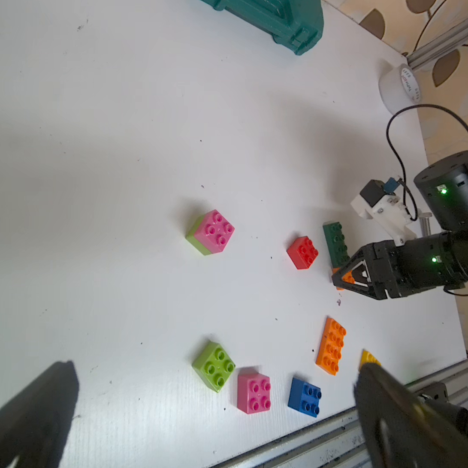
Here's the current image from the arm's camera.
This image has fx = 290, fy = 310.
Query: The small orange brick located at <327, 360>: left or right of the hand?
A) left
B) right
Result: B) right
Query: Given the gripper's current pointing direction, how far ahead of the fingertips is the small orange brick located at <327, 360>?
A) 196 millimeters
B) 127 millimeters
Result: A) 196 millimeters
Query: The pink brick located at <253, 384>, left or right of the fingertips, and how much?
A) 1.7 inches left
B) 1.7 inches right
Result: B) 1.7 inches right
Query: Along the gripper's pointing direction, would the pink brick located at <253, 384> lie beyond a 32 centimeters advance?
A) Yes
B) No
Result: B) No
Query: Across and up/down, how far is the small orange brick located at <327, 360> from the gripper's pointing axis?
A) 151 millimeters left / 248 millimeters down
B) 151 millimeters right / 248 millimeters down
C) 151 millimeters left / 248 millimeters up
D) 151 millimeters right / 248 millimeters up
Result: B) 151 millimeters right / 248 millimeters down
